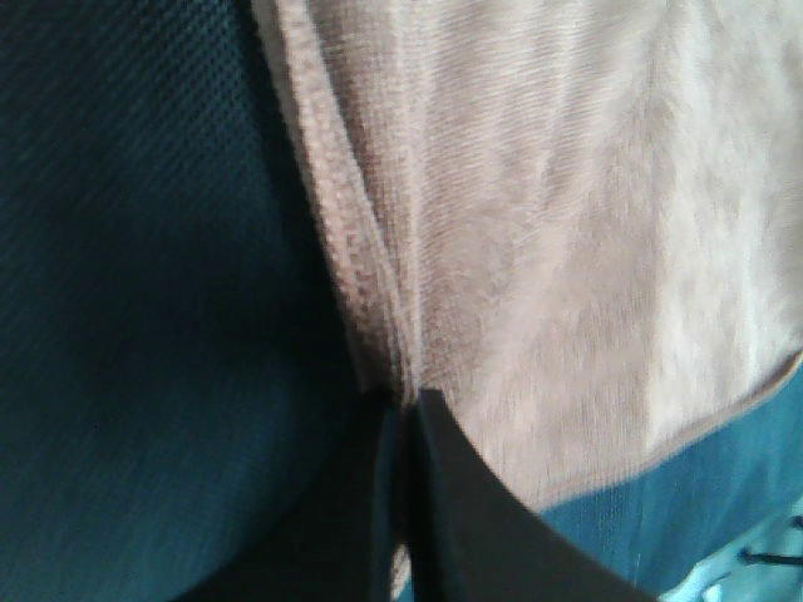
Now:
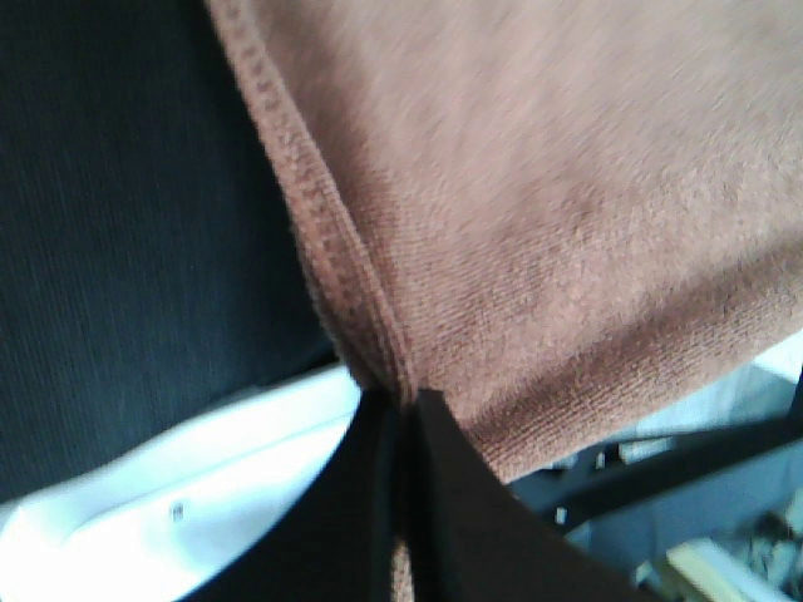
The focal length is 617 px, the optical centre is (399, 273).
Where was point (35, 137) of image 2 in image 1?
out of view
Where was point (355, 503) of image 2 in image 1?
on the gripper
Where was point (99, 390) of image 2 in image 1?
out of view
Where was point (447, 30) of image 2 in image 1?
hidden
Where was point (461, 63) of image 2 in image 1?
hidden
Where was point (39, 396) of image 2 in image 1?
out of view
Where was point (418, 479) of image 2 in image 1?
on the gripper
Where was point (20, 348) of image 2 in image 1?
out of view
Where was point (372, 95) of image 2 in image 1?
out of view
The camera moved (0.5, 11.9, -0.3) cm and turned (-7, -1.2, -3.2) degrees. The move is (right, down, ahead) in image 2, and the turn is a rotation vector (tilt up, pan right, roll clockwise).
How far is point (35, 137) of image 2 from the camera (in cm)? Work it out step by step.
Match in image 1: out of view, so can't triangulate
Depth by eye ≈ 13.8 cm
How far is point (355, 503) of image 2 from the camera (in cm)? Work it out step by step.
Match in image 1: it moves with the camera, so can't triangulate
Depth by eye ≈ 7.9 cm
